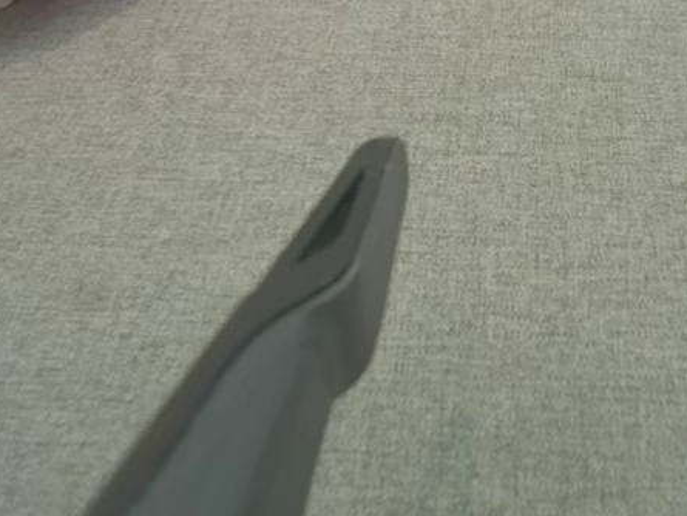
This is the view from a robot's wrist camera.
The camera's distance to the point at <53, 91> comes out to 9 inches.
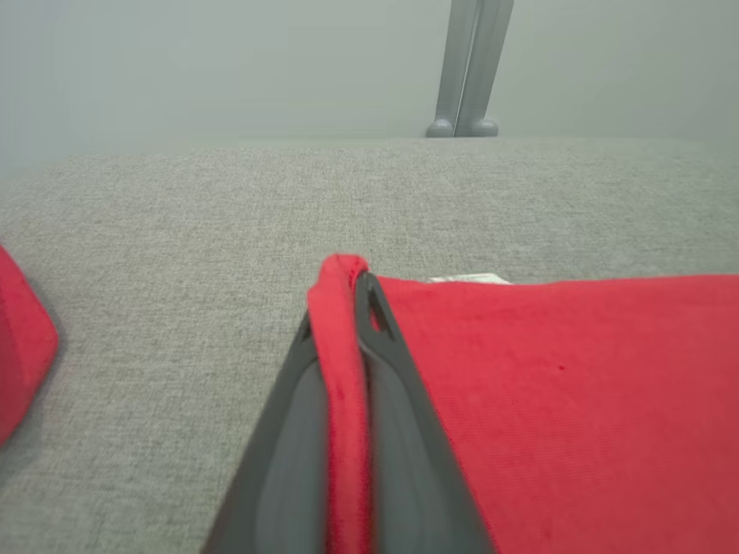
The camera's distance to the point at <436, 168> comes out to 9 inches.
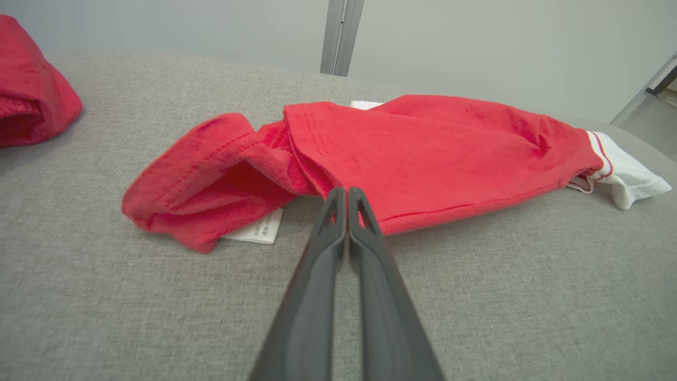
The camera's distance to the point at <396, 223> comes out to 5 inches.
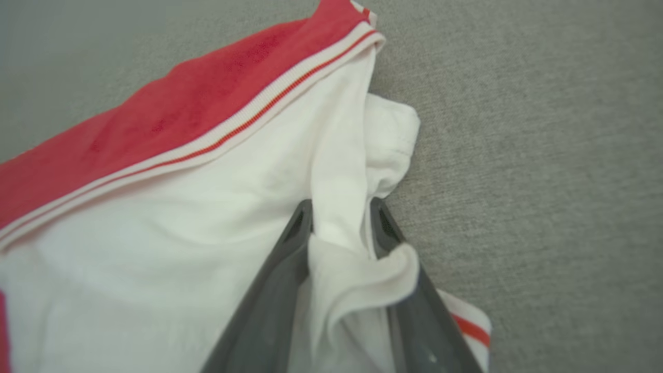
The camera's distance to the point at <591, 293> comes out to 3 inches.
